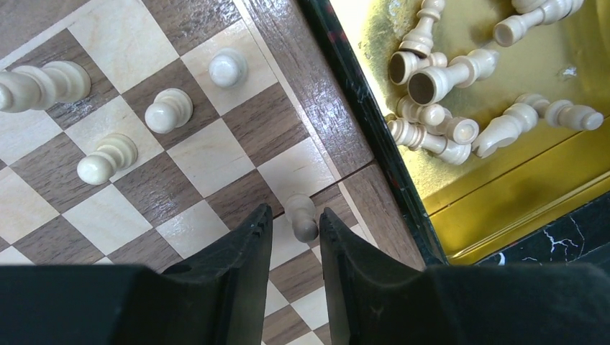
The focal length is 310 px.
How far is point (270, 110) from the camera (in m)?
0.143
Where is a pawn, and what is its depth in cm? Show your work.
Pixel: (113, 157)
Edges: (79, 177), (132, 141)
Size in the image = sqrt((132 - 79)^2 + (177 - 141)^2) = 64 px
Physical size ≈ 2.7 cm
Depth = focal length * physical size / size in the image = 310 * 2.7 / 64 = 13.1 cm
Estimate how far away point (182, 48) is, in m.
0.128
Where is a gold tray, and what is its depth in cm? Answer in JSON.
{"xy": [492, 198], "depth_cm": 20.5}
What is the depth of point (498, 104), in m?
0.181
